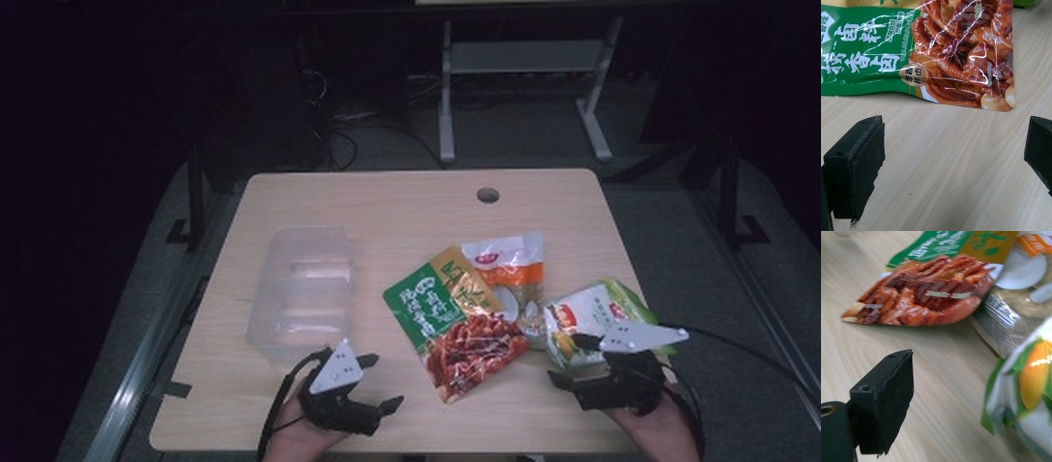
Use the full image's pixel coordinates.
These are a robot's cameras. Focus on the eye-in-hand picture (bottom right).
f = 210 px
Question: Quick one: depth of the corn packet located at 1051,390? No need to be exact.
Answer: 11 centimetres

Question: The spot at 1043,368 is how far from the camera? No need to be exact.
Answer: 11 centimetres

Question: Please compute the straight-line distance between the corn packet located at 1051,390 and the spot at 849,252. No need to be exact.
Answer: 32 centimetres

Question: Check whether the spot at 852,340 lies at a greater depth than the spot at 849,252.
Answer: nope

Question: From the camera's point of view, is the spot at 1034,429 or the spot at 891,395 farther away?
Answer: the spot at 1034,429

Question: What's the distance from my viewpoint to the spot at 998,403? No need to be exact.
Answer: 12 centimetres

